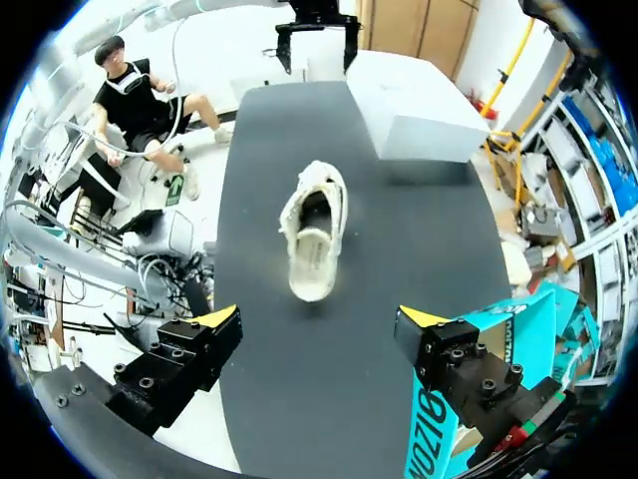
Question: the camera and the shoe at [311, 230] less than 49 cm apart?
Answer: Yes

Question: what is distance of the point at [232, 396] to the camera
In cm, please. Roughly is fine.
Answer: Approximately 29 cm

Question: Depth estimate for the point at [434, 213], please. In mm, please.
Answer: Approximately 423 mm

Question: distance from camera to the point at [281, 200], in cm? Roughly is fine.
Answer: Approximately 43 cm

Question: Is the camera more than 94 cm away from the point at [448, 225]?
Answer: No

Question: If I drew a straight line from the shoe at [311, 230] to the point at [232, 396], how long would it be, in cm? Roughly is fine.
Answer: Approximately 35 cm

